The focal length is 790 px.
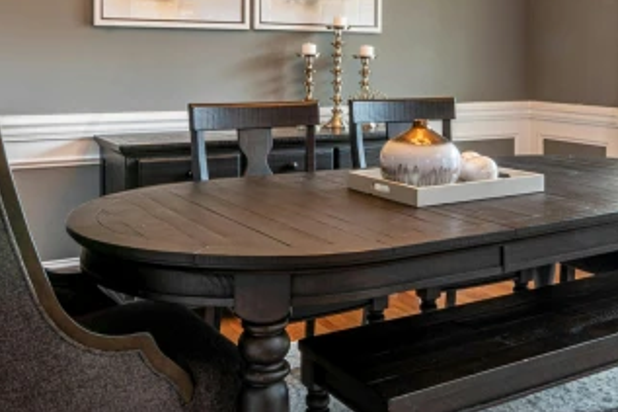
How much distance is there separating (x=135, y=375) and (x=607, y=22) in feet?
11.8

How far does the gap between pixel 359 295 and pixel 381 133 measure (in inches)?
76.8

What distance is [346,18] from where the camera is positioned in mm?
4175

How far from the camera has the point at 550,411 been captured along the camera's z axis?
262 cm

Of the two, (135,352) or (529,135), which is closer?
(135,352)

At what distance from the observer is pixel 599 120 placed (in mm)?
4390

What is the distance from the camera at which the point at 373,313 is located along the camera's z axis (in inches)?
109

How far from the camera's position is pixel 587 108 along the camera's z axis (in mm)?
4450

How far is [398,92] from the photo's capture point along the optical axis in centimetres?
444

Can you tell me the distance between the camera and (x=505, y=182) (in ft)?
7.20

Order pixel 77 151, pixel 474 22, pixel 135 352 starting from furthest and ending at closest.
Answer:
pixel 474 22
pixel 77 151
pixel 135 352

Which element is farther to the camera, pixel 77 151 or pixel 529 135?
pixel 529 135

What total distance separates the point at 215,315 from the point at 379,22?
92.3 inches

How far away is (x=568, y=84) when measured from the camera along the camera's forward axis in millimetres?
4592

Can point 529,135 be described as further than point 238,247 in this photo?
Yes

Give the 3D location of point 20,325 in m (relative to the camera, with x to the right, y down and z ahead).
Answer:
(-0.52, 0.21, 1.54)

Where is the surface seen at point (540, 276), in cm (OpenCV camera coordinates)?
(89, 26, 299)

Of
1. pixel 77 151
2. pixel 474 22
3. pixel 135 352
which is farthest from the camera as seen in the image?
pixel 474 22

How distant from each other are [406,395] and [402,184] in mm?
644

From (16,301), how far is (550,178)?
167 centimetres

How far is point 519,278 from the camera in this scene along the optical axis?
10.4 ft

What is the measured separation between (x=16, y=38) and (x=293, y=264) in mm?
2437

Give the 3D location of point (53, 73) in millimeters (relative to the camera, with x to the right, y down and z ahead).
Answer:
(-1122, -600, 3614)
